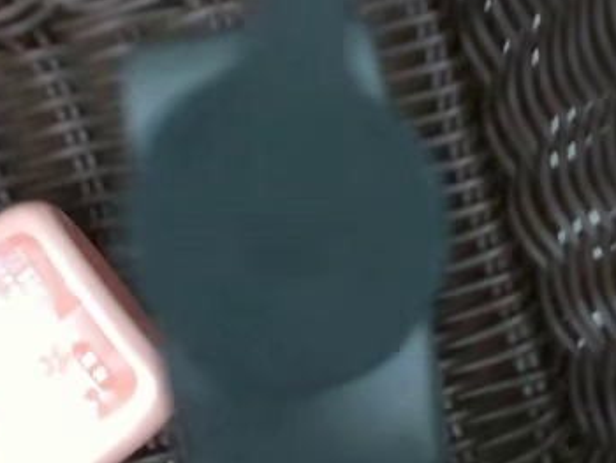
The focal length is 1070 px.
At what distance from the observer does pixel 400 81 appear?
9.67 inches

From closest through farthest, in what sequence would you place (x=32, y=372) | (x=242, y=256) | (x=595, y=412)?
(x=242, y=256)
(x=32, y=372)
(x=595, y=412)

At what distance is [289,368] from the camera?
4.50 inches

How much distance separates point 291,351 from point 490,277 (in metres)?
0.15

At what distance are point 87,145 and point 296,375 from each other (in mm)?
141

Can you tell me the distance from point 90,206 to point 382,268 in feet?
0.45

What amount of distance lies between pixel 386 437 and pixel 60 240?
0.349 feet

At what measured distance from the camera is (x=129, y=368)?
0.21 m

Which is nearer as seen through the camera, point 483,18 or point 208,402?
point 208,402

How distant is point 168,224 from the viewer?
114 millimetres

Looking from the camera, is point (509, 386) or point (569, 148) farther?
point (509, 386)

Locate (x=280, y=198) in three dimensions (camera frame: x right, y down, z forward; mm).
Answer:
(-3, -4, 113)

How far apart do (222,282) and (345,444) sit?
29mm

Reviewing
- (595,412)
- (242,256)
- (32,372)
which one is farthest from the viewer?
(595,412)

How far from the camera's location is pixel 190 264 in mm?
113

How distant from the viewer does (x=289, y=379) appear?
0.11m

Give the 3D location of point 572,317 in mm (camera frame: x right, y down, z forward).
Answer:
(58, 19, 238)

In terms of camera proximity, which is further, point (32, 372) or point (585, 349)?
point (585, 349)

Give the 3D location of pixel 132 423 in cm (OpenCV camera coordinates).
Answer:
(-3.3, 3.6, 20.8)

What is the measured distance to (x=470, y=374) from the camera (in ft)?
0.82

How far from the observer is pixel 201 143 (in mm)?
114

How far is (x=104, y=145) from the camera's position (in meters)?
0.24

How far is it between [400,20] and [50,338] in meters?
0.11
